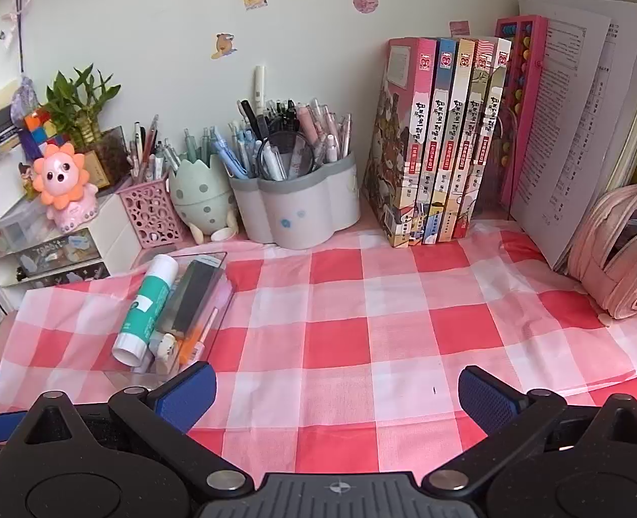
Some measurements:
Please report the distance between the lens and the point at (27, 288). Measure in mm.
~420 millimeters

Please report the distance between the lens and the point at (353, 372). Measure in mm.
~282 millimeters

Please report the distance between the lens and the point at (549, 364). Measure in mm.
~244 millimeters

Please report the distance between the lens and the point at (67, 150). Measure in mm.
~360 millimeters

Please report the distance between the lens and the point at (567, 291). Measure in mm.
~305 millimeters

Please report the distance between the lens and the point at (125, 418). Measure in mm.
~72 millimeters

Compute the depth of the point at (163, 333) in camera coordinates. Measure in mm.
~294 millimeters

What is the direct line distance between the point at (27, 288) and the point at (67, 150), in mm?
~213 millimeters

